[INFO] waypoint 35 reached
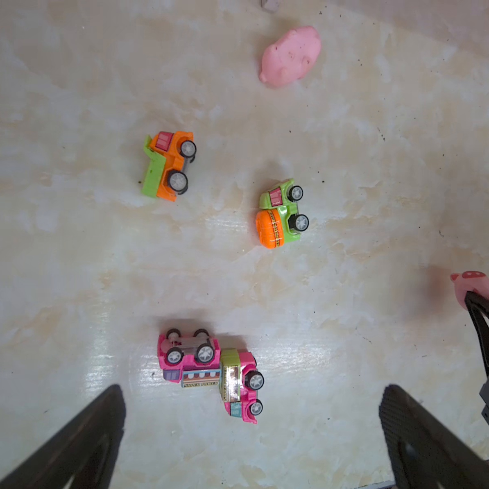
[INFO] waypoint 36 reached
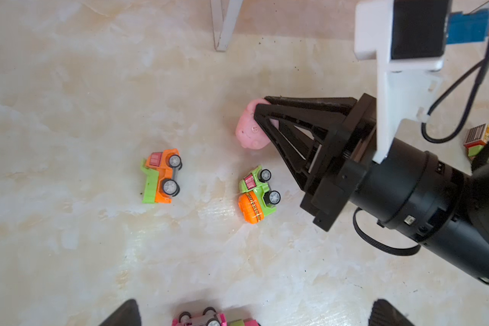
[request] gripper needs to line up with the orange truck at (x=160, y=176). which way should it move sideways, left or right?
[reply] Left.
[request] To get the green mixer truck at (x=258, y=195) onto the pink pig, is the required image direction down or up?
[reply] Up.
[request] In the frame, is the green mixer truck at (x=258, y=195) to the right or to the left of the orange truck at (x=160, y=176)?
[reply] Right.
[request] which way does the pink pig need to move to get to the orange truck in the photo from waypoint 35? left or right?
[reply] Left.
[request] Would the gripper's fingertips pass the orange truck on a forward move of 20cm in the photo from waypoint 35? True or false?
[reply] True.
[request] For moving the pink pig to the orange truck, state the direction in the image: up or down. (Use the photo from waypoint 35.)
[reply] Down.
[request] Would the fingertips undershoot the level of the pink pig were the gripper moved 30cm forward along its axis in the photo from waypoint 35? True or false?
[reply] False.
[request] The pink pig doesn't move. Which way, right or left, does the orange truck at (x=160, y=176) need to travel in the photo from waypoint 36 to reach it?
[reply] Right.
